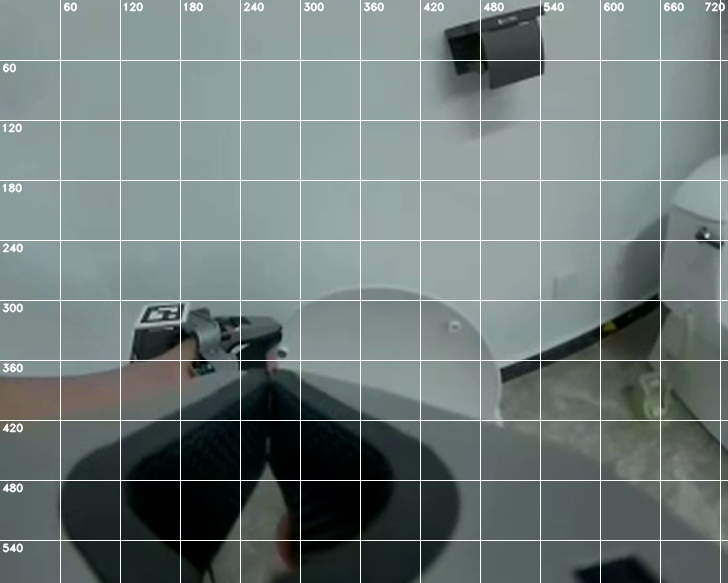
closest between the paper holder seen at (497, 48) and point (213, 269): The paper holder seen at (497, 48)
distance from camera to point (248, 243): 740 mm
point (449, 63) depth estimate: 583 mm
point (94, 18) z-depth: 366 mm
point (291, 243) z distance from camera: 758 mm
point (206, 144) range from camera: 586 mm
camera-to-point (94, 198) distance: 598 mm
